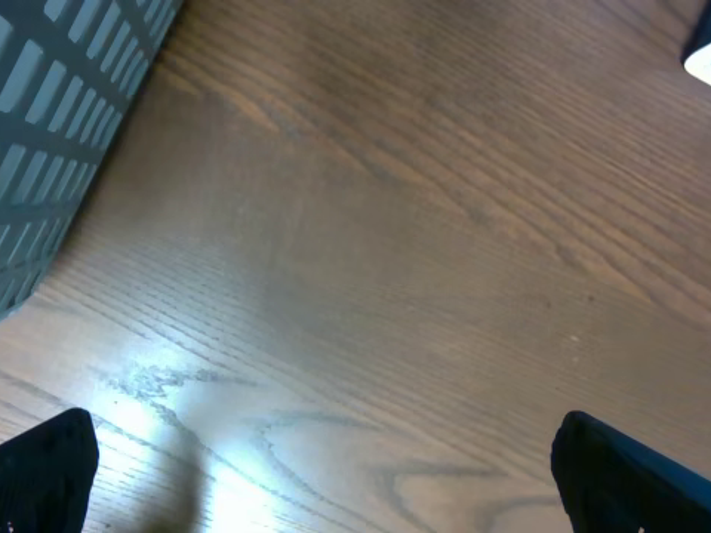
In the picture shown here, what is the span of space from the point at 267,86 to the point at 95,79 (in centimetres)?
15.1

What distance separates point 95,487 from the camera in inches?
13.92

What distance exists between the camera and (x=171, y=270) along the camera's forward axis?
0.351 meters

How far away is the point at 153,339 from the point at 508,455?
0.308 metres

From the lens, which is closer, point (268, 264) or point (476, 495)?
point (268, 264)

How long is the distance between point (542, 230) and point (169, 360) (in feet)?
1.031

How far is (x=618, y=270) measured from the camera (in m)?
0.420

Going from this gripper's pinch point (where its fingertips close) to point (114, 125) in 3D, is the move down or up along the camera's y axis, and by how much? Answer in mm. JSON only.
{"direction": "up", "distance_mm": 122}

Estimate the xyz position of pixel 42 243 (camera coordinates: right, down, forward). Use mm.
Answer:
(-186, -14, 272)

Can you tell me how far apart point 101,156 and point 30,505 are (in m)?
0.270

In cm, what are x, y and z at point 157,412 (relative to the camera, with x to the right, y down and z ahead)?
(-15.2, 11.2, 35.8)

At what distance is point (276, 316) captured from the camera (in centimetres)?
36.9

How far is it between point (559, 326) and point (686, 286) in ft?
0.400

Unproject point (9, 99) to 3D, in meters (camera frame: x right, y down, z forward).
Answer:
(-0.119, -0.057, 0.155)

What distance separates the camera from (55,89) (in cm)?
18.3

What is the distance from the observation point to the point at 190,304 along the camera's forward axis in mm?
356

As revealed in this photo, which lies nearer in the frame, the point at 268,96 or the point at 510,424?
the point at 268,96

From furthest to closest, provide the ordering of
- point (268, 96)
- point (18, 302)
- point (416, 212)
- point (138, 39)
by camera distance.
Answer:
point (416, 212)
point (268, 96)
point (18, 302)
point (138, 39)

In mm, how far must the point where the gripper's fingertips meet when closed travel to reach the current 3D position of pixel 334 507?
339

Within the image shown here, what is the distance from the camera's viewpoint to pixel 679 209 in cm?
42.5

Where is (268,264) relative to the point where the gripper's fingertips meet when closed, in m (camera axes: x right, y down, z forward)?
(-0.059, -0.036, 0.269)

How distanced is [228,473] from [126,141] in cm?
26.5

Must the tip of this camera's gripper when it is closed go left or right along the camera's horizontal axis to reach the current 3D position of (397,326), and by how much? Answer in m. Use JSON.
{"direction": "right", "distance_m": 0.040}

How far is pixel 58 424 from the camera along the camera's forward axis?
8.4 cm

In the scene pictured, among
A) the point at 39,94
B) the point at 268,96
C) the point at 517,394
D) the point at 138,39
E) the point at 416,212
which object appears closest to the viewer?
the point at 39,94

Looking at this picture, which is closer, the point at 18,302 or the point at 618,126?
the point at 18,302

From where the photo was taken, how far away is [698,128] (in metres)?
0.421
